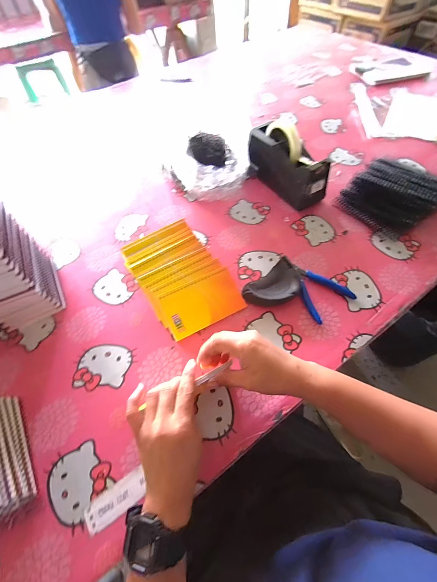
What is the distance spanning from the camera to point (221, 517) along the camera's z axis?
36.3 centimetres

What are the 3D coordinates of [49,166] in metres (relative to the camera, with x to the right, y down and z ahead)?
(-0.449, -0.330, 0.676)

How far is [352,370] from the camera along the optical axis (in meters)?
1.20

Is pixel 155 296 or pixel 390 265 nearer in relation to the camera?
pixel 155 296

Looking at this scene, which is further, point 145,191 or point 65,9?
point 65,9

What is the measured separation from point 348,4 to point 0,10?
7.357 feet

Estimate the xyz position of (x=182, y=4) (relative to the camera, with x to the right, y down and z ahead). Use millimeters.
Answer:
(-228, -1821, 1616)

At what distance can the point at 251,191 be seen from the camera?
59.1 centimetres

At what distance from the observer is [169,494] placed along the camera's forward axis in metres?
0.25

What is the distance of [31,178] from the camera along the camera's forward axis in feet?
2.03

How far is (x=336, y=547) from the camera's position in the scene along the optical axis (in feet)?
0.83

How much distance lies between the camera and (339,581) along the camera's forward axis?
0.21m

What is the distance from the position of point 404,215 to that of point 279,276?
28.0 centimetres

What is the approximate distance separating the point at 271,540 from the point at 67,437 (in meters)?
0.31

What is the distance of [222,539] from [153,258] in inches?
16.70

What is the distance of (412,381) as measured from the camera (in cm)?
113.4

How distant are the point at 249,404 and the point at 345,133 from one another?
76.1 centimetres

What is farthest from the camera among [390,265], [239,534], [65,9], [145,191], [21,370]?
[65,9]

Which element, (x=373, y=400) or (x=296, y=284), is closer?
(x=373, y=400)

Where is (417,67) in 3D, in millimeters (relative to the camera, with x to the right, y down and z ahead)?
(688, -775, 884)

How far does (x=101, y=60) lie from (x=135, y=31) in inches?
9.06

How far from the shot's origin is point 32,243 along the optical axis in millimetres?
455

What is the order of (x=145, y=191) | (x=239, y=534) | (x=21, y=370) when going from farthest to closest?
1. (x=145, y=191)
2. (x=21, y=370)
3. (x=239, y=534)
